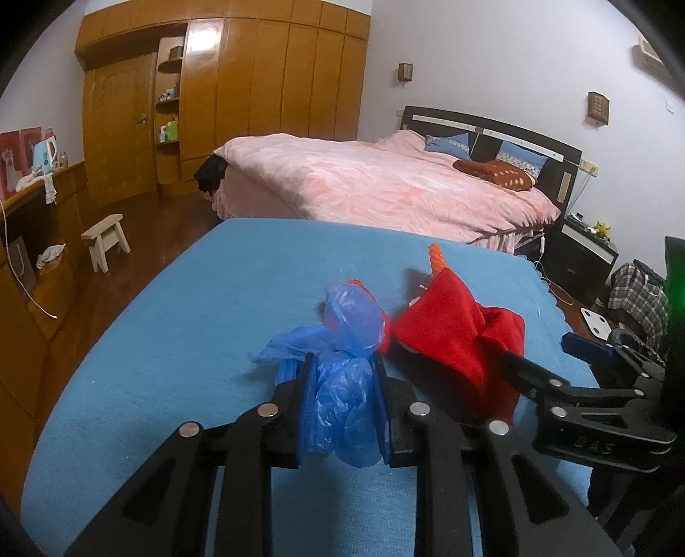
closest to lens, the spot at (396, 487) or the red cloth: the spot at (396, 487)
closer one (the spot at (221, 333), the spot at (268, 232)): the spot at (221, 333)
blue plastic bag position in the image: (343, 356)
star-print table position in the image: not in the image
